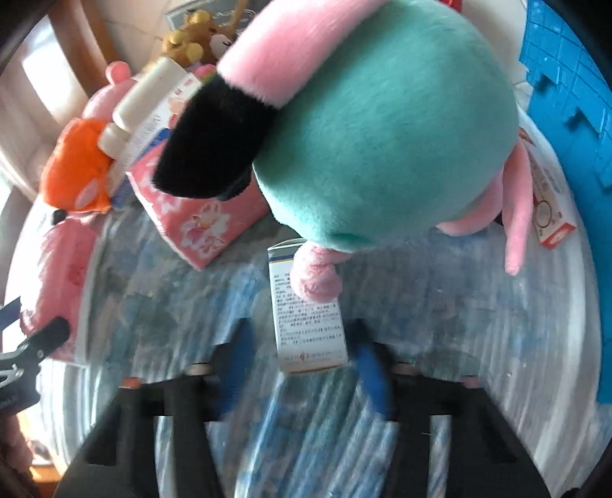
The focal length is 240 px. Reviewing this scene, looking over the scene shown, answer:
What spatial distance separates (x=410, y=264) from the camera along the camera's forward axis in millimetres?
126

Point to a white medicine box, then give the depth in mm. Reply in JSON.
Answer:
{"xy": [306, 313], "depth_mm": 98}

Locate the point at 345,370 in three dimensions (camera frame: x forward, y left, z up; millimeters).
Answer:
(106, -21, -54)

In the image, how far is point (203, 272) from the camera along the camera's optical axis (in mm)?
134

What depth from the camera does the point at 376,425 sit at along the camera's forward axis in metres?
0.093

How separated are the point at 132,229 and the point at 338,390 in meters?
0.185

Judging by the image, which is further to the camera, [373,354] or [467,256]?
[467,256]

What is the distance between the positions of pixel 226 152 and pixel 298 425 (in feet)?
0.384

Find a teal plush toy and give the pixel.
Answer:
(382, 126)

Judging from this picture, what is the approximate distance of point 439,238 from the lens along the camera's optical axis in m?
0.130

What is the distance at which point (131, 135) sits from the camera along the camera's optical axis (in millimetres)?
128

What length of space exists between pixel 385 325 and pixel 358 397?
3.9 cm

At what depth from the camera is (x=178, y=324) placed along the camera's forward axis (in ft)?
0.398

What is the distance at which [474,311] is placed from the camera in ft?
0.361

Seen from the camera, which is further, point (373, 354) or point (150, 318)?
point (150, 318)

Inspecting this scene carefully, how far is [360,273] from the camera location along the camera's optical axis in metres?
0.126

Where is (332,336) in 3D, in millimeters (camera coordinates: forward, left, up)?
(94, -13, -31)

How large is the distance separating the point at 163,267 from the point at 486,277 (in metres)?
0.210
